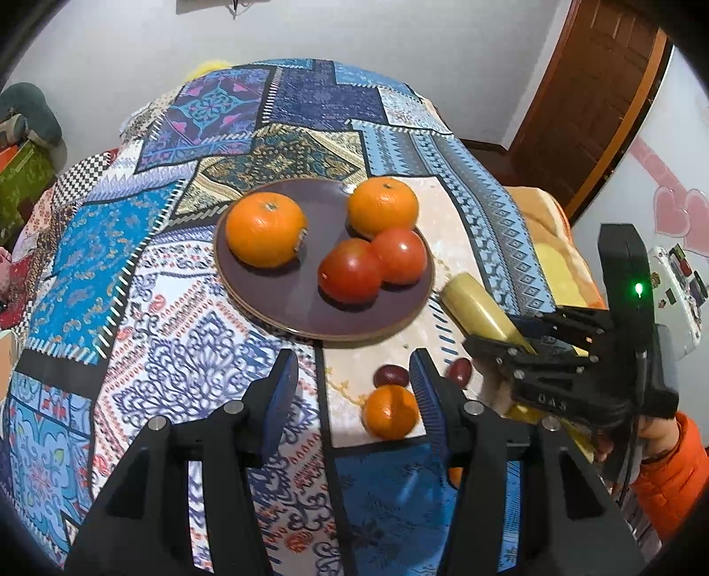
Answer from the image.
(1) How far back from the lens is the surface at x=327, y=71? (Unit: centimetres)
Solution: Estimated at 45.7cm.
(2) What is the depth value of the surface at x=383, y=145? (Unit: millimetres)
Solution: 371mm.
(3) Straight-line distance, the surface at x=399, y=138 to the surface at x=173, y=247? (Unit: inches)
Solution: Approximately 14.2in.
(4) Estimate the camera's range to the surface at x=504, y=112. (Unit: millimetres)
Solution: 1564mm, roughly.
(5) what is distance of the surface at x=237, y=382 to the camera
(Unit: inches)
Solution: Roughly 6.1in from the viewpoint.
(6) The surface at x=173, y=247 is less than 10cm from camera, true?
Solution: no
